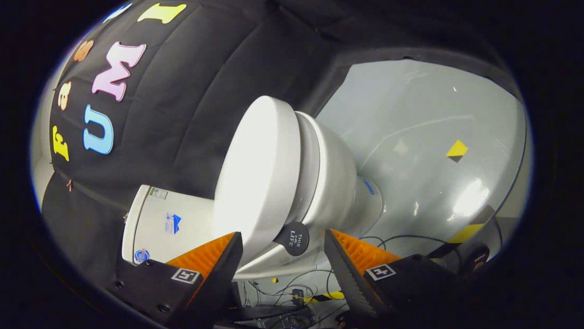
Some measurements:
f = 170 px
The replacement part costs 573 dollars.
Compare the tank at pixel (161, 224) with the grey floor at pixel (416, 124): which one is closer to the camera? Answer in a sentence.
Pretty sure it's the tank.
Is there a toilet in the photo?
Yes, there is a white toilet in the photo.
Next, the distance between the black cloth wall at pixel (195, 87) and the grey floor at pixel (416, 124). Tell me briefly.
Straight line: 94.2 cm.
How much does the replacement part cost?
The replacement part costs 573 dollars.
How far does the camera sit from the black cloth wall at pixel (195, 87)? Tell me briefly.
Maybe 64.7 cm.
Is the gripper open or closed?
The gripper is open, with a gap between its two fingers.
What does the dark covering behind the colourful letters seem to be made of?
Black fabric
